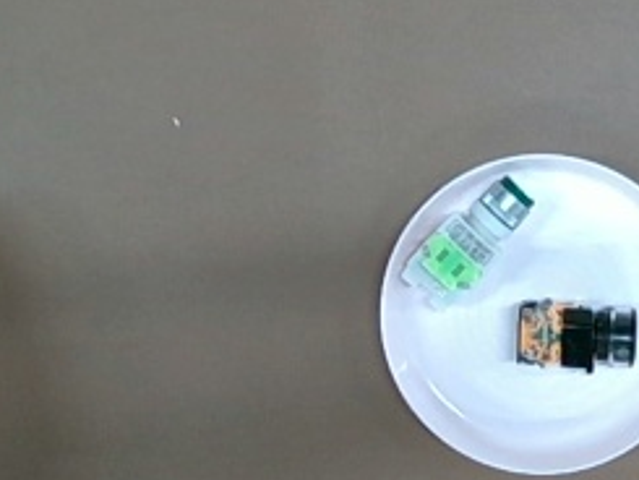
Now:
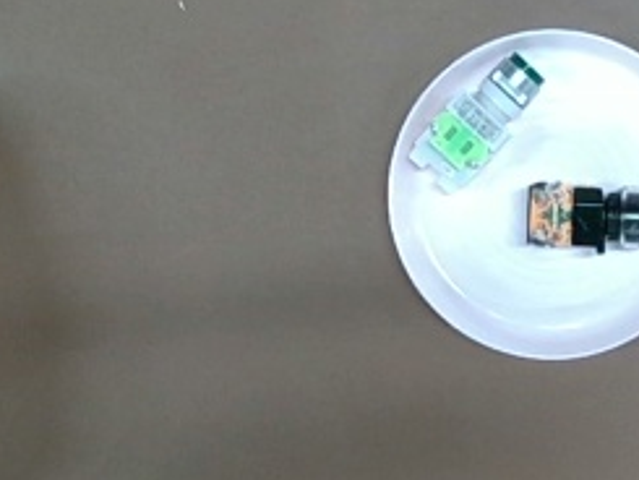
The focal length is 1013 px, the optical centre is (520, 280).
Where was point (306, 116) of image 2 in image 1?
[299, 231]
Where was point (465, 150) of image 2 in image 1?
[457, 272]
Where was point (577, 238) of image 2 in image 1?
[566, 359]
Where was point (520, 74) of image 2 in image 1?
[510, 198]
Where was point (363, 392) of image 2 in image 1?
out of view
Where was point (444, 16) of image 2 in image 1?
[437, 136]
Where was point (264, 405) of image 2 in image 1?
out of view
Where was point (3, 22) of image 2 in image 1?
[0, 136]
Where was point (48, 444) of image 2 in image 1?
out of view
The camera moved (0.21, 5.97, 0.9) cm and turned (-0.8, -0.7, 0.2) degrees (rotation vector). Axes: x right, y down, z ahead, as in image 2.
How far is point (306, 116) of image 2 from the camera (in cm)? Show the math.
Match in image 1: (299, 231)
Lens distortion: small
Without the rotation = (299, 231) rotated by (0.8, 0.7, -0.2) degrees = (312, 218)
Shift in y = 218 - 116 = 102 px
Pixels from centre = 218 - 280 = -62 px
Depth = (focal length * move down - pixels from centre * move ahead) / shift = (1013 * 5.97 - (-62) * 0.9) / 102 = (6047.61 - (-55.8)) / 102 = 6103.41 / 102 = 59.8 cm
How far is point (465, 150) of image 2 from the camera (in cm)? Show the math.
Match in image 1: (457, 272)
Lens distortion: small
Without the rotation = (457, 272) rotated by (0.8, 0.7, -0.2) degrees = (469, 258)
Shift in y = 258 - 150 = 108 px
Pixels from centre = 258 - 280 = -22 px
Depth = (focal length * move down - pixels from centre * move ahead) / shift = (1013 * 5.97 - (-22) * 0.9) / 108 = (6047.61 - (-19.8)) / 108 = 6067.41 / 108 = 56.2 cm
